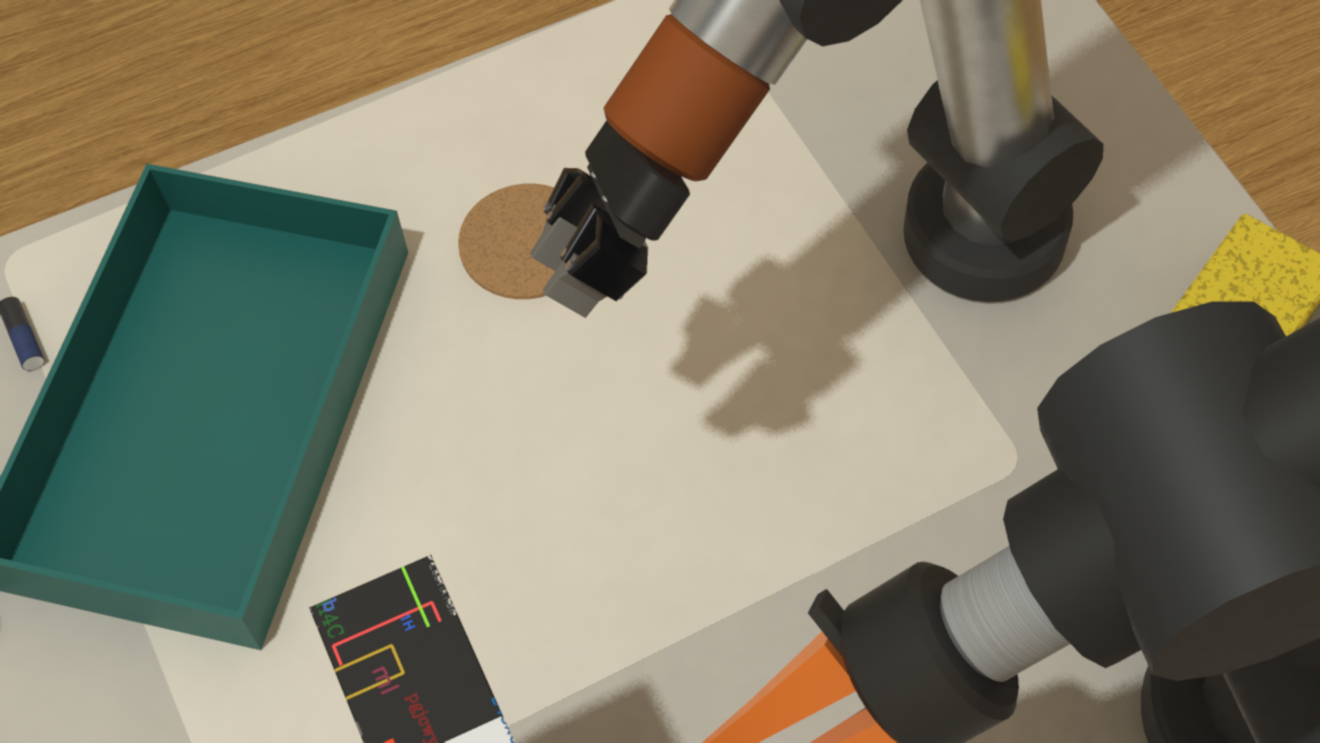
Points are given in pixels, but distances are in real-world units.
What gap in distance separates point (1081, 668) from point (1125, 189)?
0.332m

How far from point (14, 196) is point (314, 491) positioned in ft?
4.757

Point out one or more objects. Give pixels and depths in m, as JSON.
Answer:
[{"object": "tray", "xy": [197, 404], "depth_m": 1.116}]

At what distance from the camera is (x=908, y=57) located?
1236mm

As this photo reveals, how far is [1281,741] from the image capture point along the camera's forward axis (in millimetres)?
859

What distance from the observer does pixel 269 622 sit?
3.420 ft

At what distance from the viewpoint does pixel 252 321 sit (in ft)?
3.754

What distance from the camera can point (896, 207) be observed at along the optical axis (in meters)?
1.175

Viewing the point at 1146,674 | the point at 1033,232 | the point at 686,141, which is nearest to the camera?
the point at 686,141

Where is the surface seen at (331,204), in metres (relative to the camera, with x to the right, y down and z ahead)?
(-0.205, -0.104, 1.133)

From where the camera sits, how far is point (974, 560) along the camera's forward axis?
1.052 metres

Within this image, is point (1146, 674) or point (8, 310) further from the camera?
point (8, 310)

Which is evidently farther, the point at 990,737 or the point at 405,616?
the point at 990,737

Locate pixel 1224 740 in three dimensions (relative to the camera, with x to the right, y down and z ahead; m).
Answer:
(0.297, 0.195, 0.959)

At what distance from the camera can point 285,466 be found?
3.585ft

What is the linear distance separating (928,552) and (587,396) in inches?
8.91

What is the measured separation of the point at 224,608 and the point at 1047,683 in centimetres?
45.7

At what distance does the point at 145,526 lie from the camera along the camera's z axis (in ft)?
3.530
